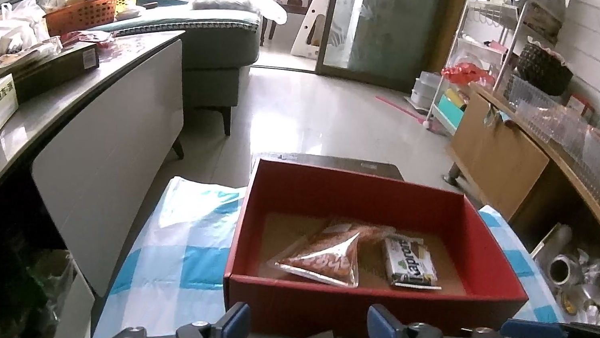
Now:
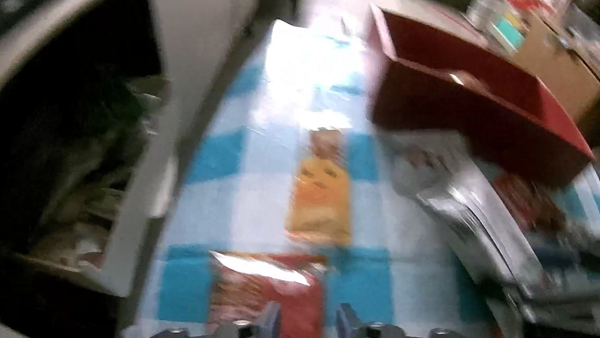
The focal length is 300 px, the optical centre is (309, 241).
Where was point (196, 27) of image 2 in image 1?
[99, 184]
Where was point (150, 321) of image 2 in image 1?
out of view
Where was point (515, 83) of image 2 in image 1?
[437, 208]
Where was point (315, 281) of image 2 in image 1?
out of view
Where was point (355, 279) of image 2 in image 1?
out of view
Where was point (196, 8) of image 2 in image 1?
[96, 164]
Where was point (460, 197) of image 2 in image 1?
out of view
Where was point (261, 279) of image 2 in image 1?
out of view
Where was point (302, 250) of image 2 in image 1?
out of view
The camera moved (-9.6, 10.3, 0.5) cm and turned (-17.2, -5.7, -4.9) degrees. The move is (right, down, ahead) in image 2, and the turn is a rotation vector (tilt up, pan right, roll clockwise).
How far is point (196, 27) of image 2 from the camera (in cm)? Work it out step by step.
In image 1: (99, 184)
Lens distortion: too large to triangulate
Depth by eye ≈ 33.8 cm
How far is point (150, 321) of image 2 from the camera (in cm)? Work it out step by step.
In image 1: out of view, so can't triangulate
Depth by eye ≈ 17.9 cm
